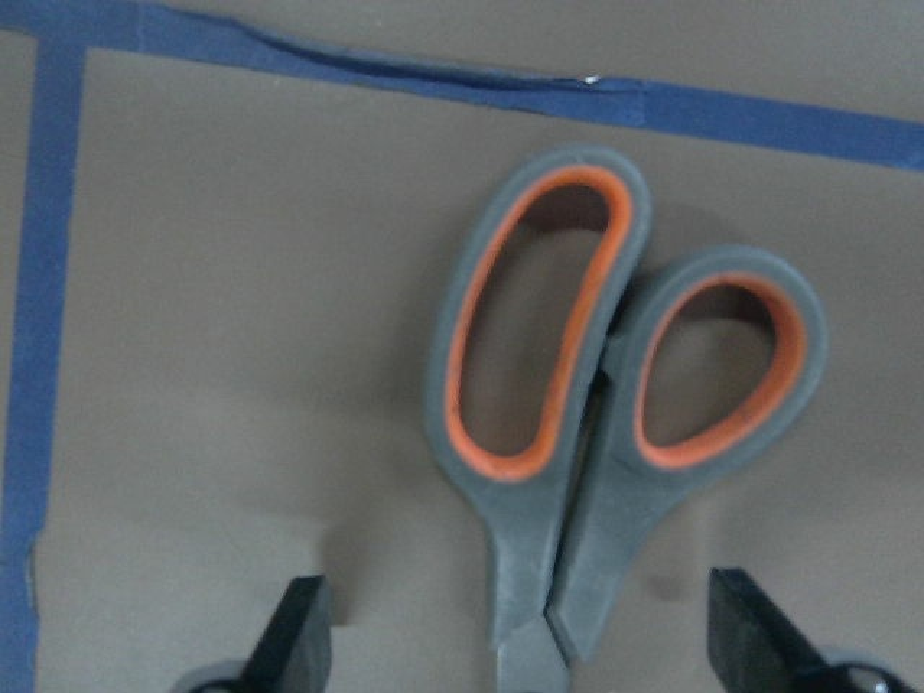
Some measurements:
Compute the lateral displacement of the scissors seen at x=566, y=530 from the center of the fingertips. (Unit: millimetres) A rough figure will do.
10 millimeters right to line up with the scissors seen at x=566, y=530.
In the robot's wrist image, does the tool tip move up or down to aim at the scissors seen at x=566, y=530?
Needs to go up.
